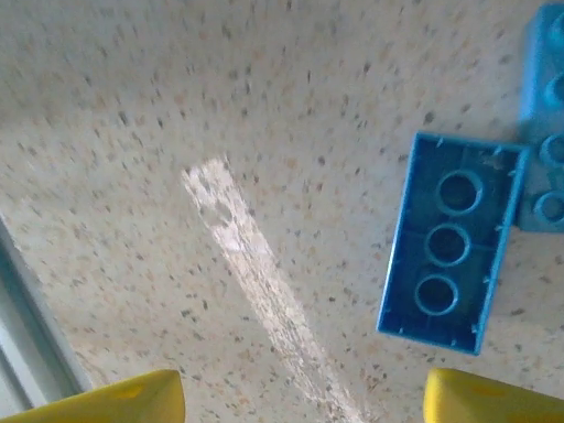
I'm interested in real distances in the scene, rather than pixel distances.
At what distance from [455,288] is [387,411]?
0.07 m

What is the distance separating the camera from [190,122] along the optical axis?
0.17 meters

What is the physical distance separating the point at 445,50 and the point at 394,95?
0.02 meters

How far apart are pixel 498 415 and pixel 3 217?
0.23 metres

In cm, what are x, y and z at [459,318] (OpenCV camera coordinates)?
(5.5, 3.3, 13.0)

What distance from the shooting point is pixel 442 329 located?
13.1 cm

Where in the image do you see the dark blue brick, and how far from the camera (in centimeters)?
(449, 242), 12.8 centimeters

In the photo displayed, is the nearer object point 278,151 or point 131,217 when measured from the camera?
point 278,151

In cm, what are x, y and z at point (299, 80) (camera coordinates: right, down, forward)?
(0.6, -4.8, 15.9)

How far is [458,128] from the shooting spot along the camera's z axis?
143mm

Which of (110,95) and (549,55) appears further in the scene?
(110,95)

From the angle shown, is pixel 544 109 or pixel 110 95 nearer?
pixel 544 109

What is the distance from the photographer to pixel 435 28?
14.3 centimetres

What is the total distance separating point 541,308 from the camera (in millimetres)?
140

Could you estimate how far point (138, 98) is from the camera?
18.2 cm

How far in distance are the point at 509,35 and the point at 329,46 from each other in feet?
0.19

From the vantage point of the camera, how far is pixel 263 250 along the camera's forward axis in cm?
17.1

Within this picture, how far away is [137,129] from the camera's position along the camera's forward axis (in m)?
0.18

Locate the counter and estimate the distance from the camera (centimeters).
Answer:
[108,127], 18.8 centimeters
